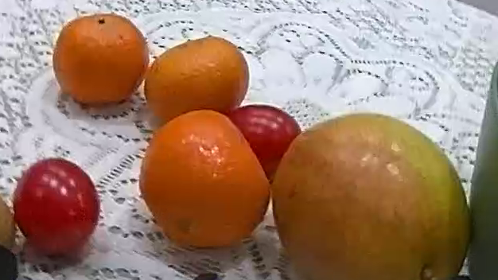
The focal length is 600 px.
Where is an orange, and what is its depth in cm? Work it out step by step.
Location: (202, 182)
Edges: (165, 124), (238, 241)
Apparent span = sqrt((238 - 165)^2 + (241 - 124)^2) = 138 px
True span ≈ 4.6 cm
Distance = focal length * true span / apparent span = 600 * 4.6 / 138 = 20.0 cm
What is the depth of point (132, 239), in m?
0.199
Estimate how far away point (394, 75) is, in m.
0.358
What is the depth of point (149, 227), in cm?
20.6
